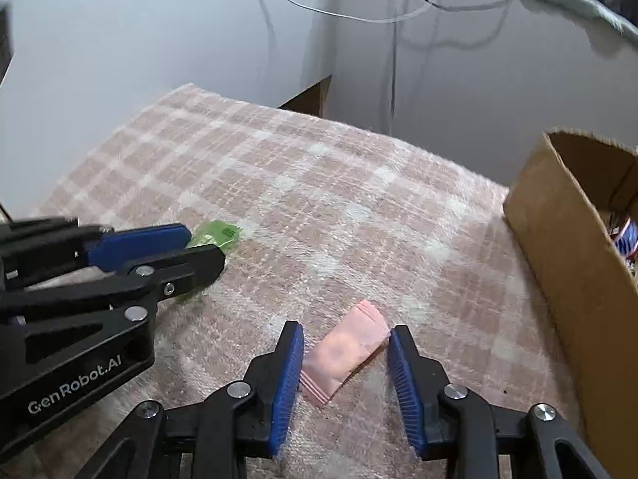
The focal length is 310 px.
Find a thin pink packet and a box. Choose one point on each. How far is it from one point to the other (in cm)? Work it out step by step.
Thin pink packet: pixel (363, 330), depth ≈ 12.5 cm
Box: pixel (598, 348), depth ≈ 9.3 cm
Difference across the image ≈ 10.1 cm
Depth difference = 12.5 - 9.3 = 3.2 cm
Straight-line distance = √(difference across the image² + depth difference²) = √(10.1² + 3.2²) = 10.6 cm
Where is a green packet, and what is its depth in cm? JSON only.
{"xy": [219, 234], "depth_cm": 15.2}
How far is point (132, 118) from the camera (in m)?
0.23
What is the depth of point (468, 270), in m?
0.15
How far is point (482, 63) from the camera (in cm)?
42.7
